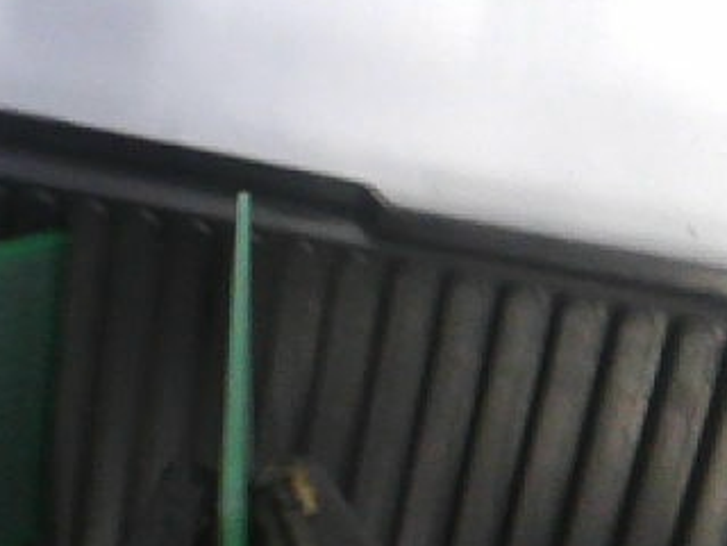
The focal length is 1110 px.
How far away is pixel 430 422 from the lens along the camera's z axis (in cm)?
19.4

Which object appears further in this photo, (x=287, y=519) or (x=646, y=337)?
(x=646, y=337)

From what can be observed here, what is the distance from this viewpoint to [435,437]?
0.194m

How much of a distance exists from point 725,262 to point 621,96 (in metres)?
0.037

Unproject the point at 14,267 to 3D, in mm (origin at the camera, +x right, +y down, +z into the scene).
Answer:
(-57, -1, 178)

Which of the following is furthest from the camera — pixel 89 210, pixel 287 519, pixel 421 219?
pixel 421 219

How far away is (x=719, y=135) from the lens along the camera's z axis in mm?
216

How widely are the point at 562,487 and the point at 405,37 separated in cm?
8.8

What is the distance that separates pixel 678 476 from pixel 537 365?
3.0cm

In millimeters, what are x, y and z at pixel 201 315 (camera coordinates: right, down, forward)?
(-28, 7, 192)

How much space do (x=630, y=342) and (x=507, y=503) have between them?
0.035 m

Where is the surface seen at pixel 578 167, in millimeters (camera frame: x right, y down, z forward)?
(40, -20, 218)

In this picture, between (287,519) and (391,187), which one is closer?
(287,519)

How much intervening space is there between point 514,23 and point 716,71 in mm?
37

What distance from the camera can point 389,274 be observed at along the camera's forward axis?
0.623 feet

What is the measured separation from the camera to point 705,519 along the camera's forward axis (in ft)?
0.639

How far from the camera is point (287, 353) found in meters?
0.193

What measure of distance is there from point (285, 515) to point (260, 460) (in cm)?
9.7

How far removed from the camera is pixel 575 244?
216mm

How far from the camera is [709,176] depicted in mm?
218

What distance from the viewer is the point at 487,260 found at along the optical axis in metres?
0.197

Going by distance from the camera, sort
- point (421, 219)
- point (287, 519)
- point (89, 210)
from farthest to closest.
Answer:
point (421, 219)
point (89, 210)
point (287, 519)
